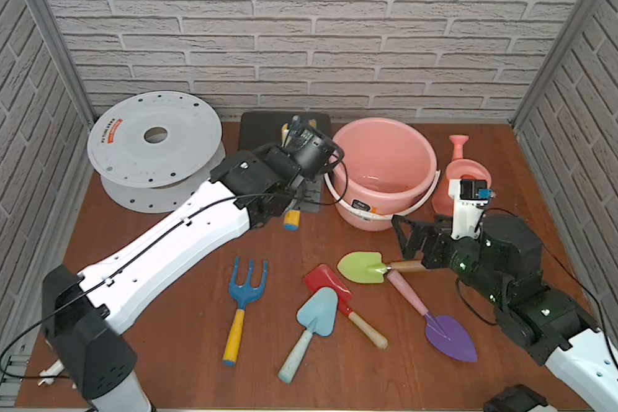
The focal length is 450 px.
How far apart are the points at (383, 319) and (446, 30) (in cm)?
67.1
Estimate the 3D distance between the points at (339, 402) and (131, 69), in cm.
89.2
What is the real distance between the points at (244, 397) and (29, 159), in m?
0.67
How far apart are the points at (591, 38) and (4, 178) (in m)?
1.27
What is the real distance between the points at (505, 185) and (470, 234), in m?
0.49
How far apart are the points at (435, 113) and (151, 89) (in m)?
0.78
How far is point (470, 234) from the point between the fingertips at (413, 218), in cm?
10.4
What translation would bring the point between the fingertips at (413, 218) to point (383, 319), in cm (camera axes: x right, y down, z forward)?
-2.6, 21.4, 11.5
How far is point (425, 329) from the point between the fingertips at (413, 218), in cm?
25.6
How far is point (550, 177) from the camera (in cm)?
113.1
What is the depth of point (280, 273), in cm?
95.2
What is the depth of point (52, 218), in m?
1.08
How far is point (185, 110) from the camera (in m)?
1.11
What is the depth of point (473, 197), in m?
0.65
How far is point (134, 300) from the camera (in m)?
0.44
